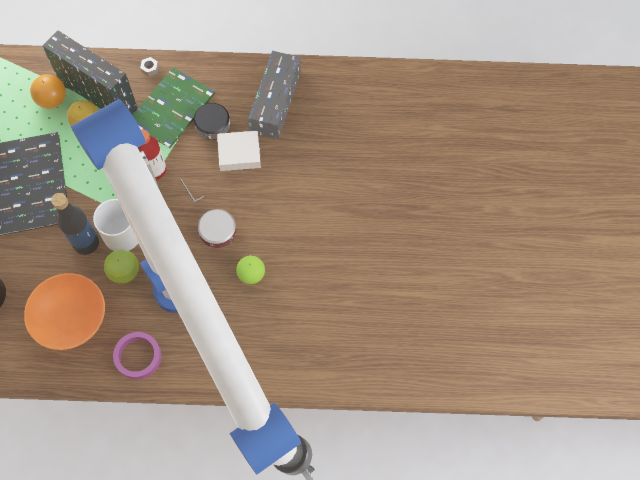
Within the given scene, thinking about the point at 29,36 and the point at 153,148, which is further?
the point at 29,36

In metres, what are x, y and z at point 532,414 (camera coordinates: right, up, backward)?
(0.451, -0.371, -1.815)

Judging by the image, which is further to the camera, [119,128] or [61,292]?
[61,292]

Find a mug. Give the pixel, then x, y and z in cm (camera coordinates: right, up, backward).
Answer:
(114, 223), at (-47.1, 3.8, -195.8)

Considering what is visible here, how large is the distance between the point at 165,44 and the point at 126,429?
4.236ft

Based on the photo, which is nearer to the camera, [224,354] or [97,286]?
[224,354]

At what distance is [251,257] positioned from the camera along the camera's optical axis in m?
1.880

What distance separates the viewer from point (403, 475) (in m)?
2.361

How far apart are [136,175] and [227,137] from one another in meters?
0.810

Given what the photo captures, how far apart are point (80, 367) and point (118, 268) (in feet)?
0.743

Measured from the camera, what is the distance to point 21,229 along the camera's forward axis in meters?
1.943

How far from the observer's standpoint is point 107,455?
2369mm

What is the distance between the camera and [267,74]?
204.3 centimetres

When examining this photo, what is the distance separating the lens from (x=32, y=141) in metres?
2.029

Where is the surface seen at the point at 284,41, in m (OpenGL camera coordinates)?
(-0.121, 0.674, -2.902)

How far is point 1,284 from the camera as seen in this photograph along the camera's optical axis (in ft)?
6.140

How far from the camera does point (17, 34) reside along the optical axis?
9.503 feet

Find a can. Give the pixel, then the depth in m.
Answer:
(217,228), 1.924 m

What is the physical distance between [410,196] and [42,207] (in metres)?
0.851
